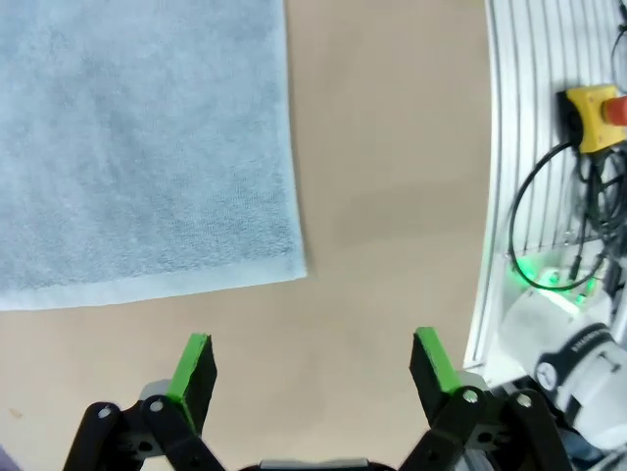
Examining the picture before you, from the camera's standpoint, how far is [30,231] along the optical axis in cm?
20.5

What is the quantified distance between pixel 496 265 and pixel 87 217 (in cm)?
46.4

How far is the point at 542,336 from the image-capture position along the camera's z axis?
386mm

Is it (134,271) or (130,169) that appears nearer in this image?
(130,169)

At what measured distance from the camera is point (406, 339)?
0.280 m

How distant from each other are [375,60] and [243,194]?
4.67 inches

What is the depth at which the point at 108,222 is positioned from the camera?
21.3 centimetres

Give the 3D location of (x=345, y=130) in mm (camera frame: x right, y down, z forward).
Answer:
(21, -69, 213)

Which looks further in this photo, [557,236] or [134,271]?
[557,236]

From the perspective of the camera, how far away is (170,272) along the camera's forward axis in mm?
232

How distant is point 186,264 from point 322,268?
0.094m

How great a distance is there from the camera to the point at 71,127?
0.607 ft

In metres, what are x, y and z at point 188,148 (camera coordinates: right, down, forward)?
(-0.076, -0.057, 0.204)

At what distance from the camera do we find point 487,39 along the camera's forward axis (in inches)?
7.78

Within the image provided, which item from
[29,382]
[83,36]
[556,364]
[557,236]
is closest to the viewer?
[83,36]

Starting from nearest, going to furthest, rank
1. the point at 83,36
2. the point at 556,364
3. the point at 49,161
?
the point at 83,36
the point at 49,161
the point at 556,364

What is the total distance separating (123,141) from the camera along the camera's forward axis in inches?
7.70

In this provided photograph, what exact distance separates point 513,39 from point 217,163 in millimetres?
374

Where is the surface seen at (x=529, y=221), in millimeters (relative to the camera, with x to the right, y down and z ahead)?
(292, -28, 416)

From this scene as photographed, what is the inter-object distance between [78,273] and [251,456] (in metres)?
0.247

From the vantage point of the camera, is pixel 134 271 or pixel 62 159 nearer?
pixel 62 159

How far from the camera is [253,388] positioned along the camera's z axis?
281 mm

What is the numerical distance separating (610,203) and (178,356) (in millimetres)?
629
